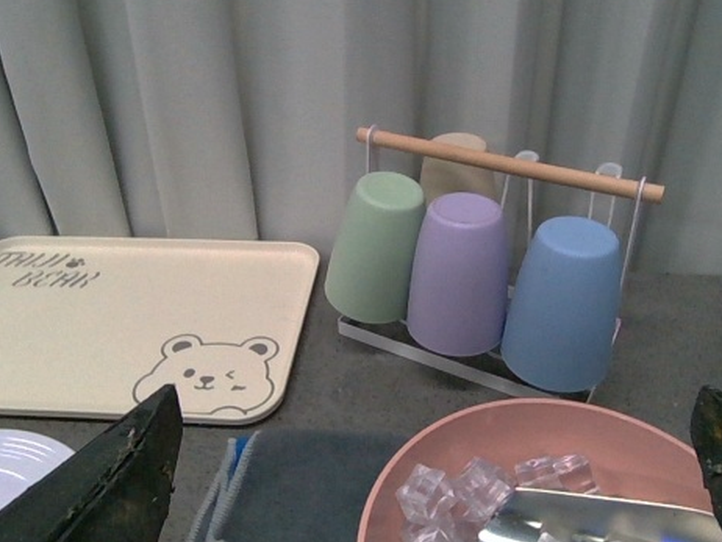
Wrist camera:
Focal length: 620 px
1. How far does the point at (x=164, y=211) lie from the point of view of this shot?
~68.3 cm
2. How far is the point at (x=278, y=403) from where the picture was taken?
~49.9 cm
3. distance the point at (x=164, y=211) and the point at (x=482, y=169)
~35.5 cm
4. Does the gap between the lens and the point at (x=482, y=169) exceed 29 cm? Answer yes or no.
yes
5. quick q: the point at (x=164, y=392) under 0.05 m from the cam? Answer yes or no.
no
